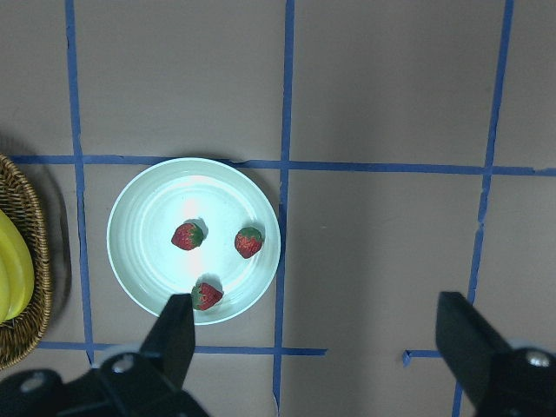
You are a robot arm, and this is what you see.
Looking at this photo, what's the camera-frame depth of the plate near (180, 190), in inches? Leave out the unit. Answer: 18
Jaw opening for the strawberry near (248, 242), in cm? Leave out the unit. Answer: 3
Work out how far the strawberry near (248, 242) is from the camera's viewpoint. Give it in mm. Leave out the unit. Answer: 456
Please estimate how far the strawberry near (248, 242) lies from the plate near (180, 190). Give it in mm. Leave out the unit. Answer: 99
